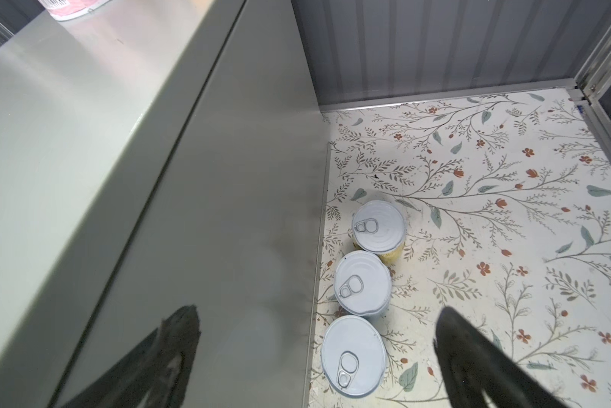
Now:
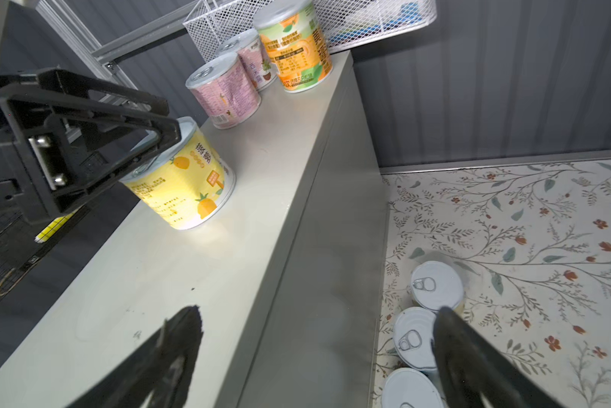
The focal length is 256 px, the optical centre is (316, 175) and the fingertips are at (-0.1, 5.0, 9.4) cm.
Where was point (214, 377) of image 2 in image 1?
out of view
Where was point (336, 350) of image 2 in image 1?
[272, 306]
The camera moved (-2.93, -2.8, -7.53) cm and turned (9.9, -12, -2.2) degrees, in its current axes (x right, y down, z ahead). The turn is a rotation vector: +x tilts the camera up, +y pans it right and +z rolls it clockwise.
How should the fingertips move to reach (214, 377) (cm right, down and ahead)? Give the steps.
In image 1: out of view, so can't triangulate
Estimated depth ≈ 13.5 cm
Right of the camera ≈ -5.4 cm
Down from the camera ≈ 10.0 cm
Offset = (right, down, depth) − fingertips = (-5.4, 10.0, 13.5) − (-0.1, 5.0, 9.4) = (-5.3, 5.0, 4.1) cm
Is that point where the fingertips would close? no
